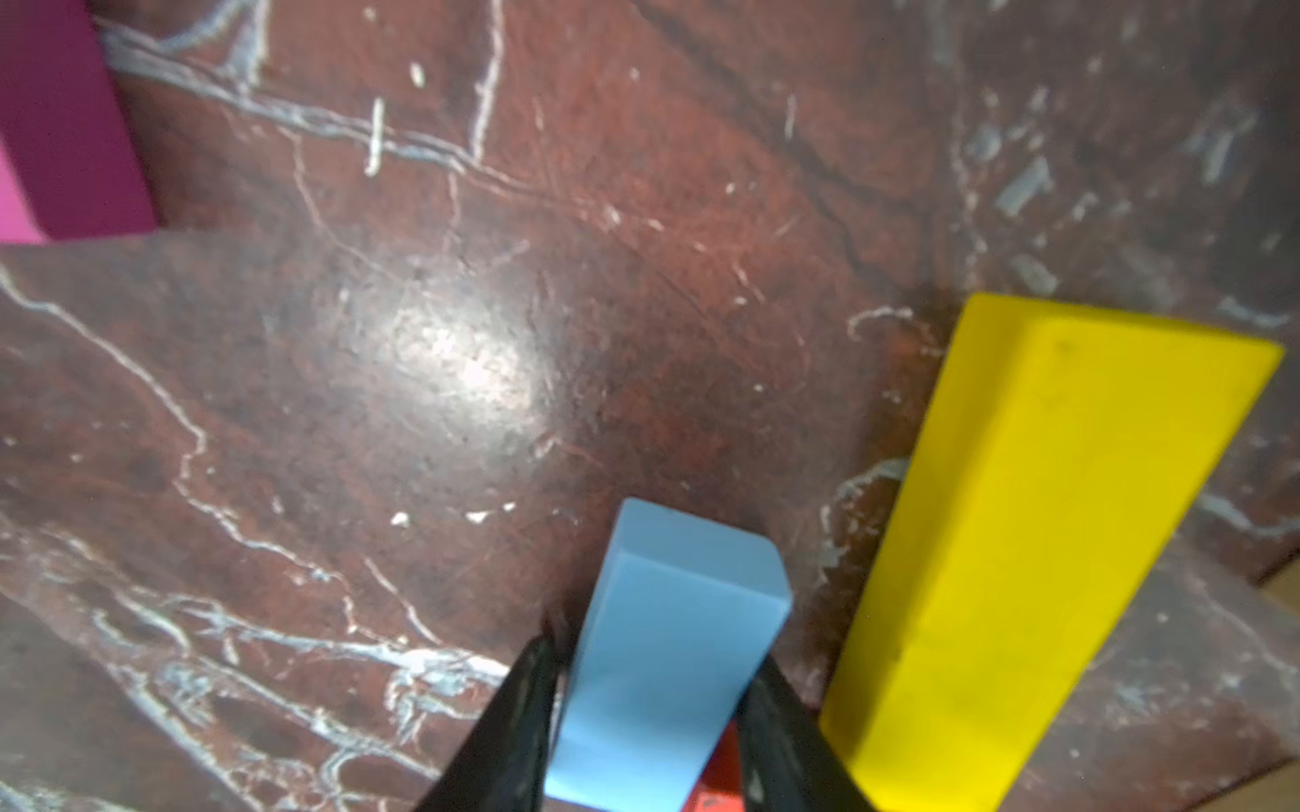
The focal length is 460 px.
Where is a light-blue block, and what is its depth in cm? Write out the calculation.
Position in the image: (688, 610)
Endpoints: (579, 642), (741, 693)
Size in the image = √((741 - 579)² + (693 - 642)²) = 170 px
Actual size ≈ 3.0 cm
Distance from the camera = focal length · actual size / size in the image = 460 · 3.0 / 170 = 8.1 cm
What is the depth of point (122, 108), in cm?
6.4
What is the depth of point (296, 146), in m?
0.065
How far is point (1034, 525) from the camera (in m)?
0.064
